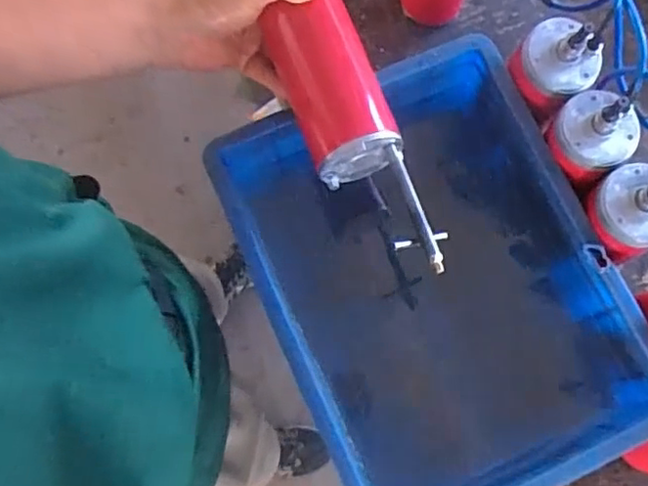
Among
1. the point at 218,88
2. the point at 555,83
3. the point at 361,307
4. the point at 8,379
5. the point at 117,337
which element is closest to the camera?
the point at 8,379

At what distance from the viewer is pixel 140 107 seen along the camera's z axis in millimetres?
1543

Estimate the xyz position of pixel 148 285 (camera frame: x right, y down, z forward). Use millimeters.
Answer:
(-133, 33, 473)

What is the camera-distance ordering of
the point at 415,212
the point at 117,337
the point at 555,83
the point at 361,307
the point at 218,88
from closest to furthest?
the point at 117,337 < the point at 415,212 < the point at 555,83 < the point at 361,307 < the point at 218,88

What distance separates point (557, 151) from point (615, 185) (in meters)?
0.069

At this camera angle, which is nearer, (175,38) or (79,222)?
(79,222)

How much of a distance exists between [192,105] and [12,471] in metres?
1.355

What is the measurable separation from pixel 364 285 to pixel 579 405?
0.260m

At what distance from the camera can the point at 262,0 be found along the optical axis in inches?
19.46

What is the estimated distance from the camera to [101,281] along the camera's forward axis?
0.408 metres

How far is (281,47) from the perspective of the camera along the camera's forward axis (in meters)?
0.535

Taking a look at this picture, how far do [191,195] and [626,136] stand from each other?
4.047 ft

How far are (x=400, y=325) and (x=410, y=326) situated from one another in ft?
0.037

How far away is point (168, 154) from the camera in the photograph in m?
1.562

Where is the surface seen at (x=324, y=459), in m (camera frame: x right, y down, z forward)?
(0.002, 0.473, 1.298)

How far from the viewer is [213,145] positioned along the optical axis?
566 millimetres

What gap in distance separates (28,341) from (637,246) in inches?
17.99

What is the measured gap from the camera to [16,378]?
11.27 inches

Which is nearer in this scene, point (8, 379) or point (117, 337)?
point (8, 379)

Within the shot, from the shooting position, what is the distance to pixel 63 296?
35.8 cm

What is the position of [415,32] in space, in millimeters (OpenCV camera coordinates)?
(114, -257, 734)

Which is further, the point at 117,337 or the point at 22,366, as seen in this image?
the point at 117,337

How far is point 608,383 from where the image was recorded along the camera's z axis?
0.562 metres
